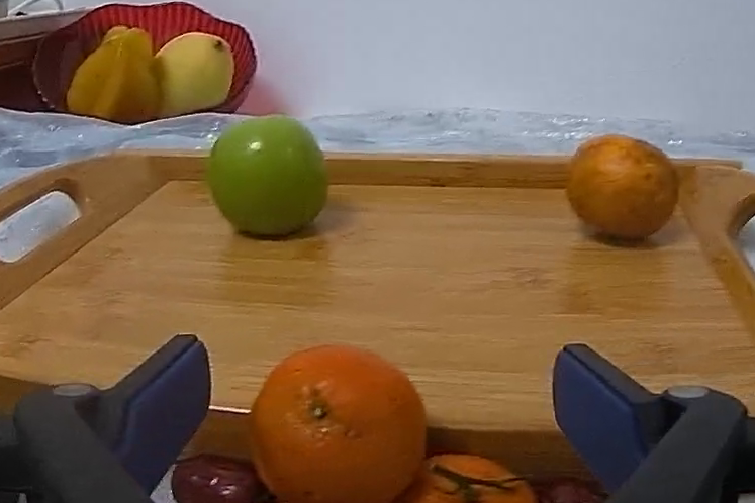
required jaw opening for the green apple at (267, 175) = 59 mm
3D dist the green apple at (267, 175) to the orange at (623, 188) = 162 mm
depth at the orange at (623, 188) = 319 mm
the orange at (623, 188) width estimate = 52 mm
